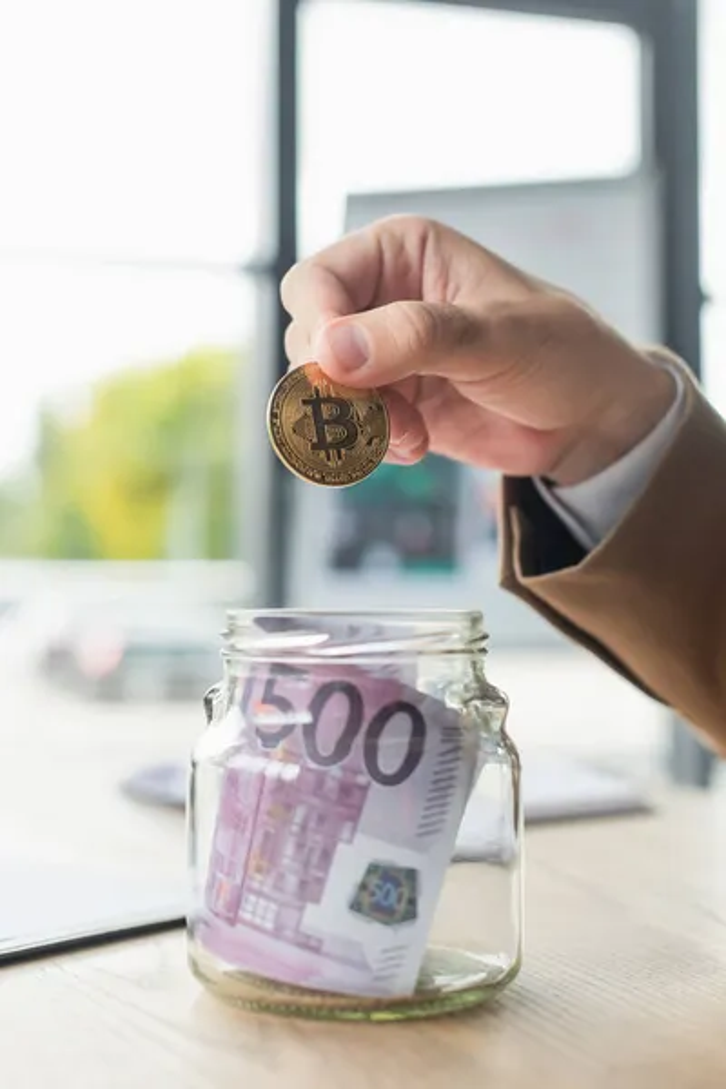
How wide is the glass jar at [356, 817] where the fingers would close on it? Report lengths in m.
The glass jar at [356, 817]: about 0.084m.
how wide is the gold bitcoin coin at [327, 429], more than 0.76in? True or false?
True
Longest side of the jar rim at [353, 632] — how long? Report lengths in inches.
2.7in, roughly.
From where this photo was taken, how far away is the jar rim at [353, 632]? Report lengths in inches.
Maybe 21.0in.
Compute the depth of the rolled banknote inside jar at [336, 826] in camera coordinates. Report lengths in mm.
510mm.
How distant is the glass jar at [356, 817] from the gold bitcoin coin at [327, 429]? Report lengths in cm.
~13.4cm
